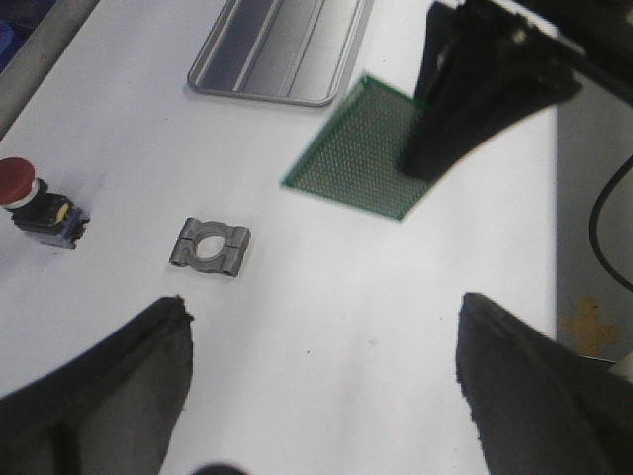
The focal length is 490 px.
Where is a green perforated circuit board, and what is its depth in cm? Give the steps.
Position in the image: (348, 165)
Opposite edges: (342, 202), (418, 102)
Apparent span = sqrt((418 - 342)**2 + (202 - 102)**2) = 126 px
Actual span ~ 5.5 cm
Depth = focal length * actual span / apparent span = 490 * 5.5 / 126 = 21.4 cm
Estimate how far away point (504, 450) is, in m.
0.09
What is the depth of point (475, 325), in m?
0.10
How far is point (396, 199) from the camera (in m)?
0.23
